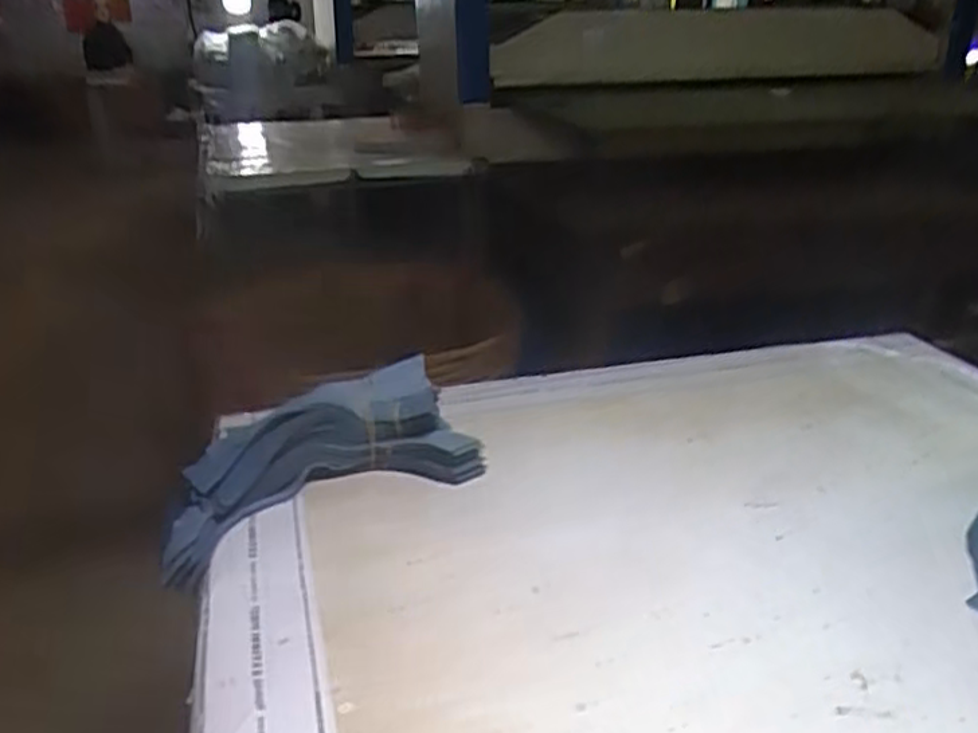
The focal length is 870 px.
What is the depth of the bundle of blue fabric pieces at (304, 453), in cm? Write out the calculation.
Endpoints: (161, 564), (477, 440)
True size ≈ 25.2 cm
Size in pixels = sqrt((477 - 161)^2 + (564 - 440)^2) = 339 px
Distance = focal length * true size / size in pixels = 870 * 25.2 / 339 = 64.7 cm
